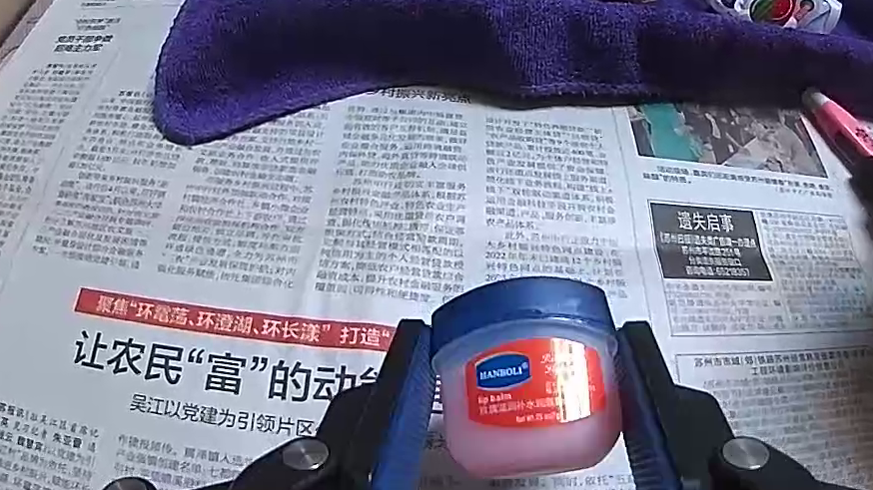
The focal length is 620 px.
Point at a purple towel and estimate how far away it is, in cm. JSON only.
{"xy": [263, 40], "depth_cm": 19.4}
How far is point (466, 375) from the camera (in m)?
0.11
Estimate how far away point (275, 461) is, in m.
0.07
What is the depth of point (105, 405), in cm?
12.8
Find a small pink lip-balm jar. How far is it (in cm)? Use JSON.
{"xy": [523, 351], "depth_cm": 10.6}
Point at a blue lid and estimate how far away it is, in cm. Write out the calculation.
Position in the image: (518, 297)
Edges: (431, 319), (606, 298)
Size in pixels = sqrt((606 - 431)^2 + (319 - 298)^2) = 176 px
Physical size ≈ 3.3 cm
Distance from the camera = focal length * physical size / size in pixels = 620 * 3.3 / 176 = 11.6 cm
